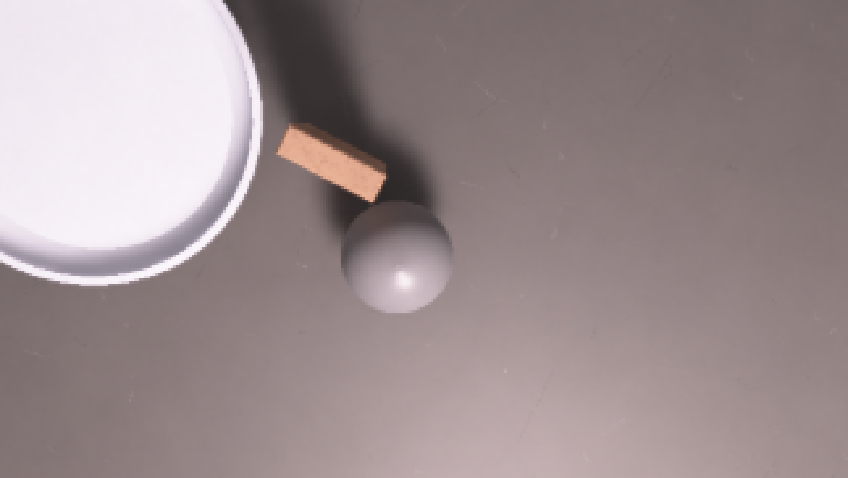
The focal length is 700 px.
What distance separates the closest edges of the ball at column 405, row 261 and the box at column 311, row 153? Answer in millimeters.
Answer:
7mm
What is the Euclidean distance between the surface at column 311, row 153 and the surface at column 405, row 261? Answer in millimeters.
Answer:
71mm
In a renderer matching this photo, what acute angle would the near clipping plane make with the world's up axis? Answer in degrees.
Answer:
80°
